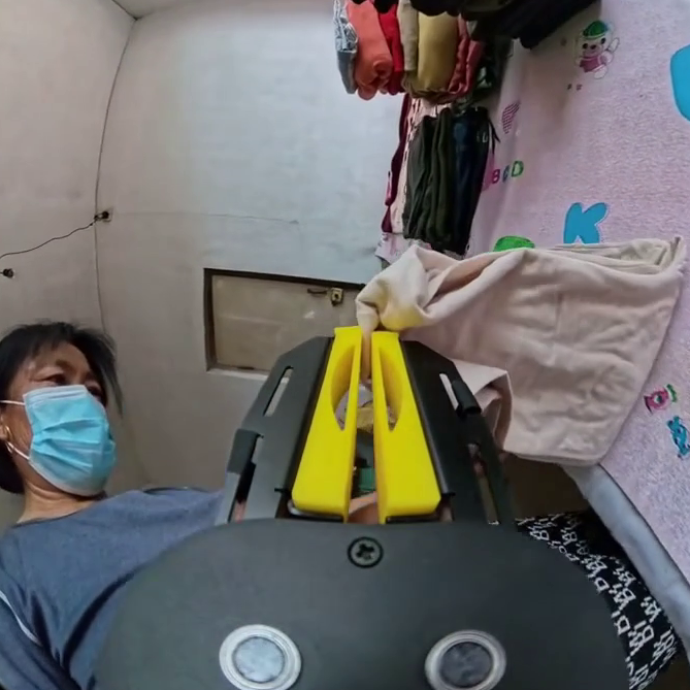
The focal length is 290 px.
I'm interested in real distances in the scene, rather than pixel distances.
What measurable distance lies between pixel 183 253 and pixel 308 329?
4.506ft

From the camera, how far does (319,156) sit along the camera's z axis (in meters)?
2.023

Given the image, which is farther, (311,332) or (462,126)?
(311,332)

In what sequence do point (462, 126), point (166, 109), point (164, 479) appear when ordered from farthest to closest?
point (164, 479) → point (166, 109) → point (462, 126)

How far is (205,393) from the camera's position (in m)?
2.843

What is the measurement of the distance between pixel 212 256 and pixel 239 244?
272mm

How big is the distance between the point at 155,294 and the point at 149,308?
0.567 feet

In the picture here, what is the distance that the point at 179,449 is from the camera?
3.075 m

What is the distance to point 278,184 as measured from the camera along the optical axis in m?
2.109

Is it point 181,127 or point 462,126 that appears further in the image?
point 181,127

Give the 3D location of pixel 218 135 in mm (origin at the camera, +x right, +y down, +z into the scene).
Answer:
(-1083, -1699, 1877)

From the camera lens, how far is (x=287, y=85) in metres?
1.725

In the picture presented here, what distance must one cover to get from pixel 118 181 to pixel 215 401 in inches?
94.65

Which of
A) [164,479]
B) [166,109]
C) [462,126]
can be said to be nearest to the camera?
[462,126]

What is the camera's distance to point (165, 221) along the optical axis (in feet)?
7.068

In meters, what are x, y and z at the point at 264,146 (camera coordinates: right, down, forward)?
(-0.678, -1.586, 1.960)

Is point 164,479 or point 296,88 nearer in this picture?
point 296,88

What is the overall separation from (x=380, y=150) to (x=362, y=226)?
663mm

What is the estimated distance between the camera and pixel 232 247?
7.598 ft

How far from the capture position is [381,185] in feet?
6.984

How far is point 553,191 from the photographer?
47.1 centimetres

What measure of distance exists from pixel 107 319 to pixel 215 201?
1716mm

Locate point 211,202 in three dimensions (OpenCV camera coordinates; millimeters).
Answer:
(-1149, -1182, 2130)
